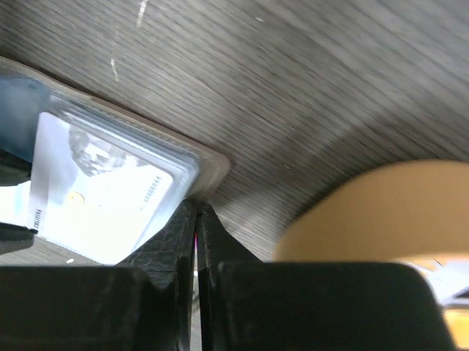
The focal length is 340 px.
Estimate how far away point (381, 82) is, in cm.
10.1
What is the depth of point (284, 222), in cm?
15.0
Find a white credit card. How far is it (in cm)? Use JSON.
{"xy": [98, 188], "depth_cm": 14.8}
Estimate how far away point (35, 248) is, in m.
0.212
